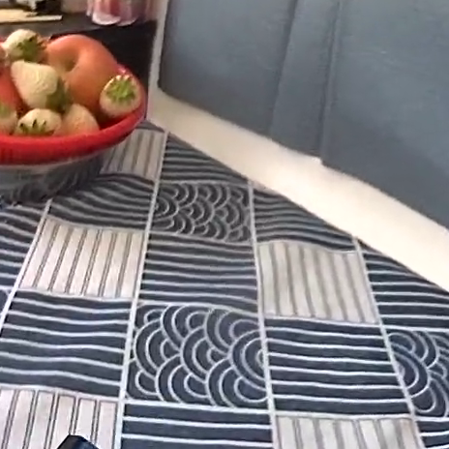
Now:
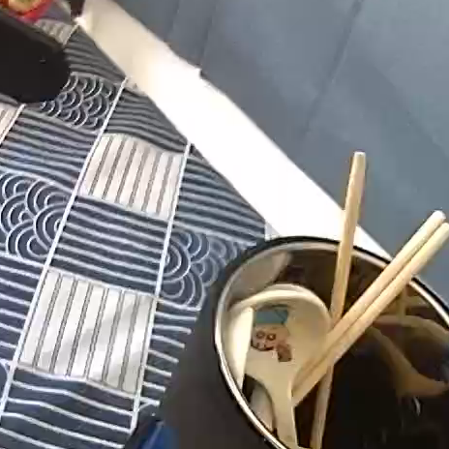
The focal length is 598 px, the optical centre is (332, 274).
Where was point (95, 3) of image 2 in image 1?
[163, 111]
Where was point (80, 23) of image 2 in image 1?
[167, 129]
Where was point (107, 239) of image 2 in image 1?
[325, 362]
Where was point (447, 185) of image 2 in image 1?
out of view
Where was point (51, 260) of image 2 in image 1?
[274, 403]
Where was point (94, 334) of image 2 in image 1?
out of view
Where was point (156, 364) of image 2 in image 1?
out of view
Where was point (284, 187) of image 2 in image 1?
out of view
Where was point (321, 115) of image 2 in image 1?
out of view
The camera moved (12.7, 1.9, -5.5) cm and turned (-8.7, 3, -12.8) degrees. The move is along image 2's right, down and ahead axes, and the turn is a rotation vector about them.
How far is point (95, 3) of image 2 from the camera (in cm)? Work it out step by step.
Same point in image 1: (163, 111)
Lens distortion: too large to triangulate
Depth ≈ 59.7 cm
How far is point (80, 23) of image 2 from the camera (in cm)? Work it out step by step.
Same point in image 1: (167, 129)
Lens distortion: too large to triangulate
Depth ≈ 55.4 cm
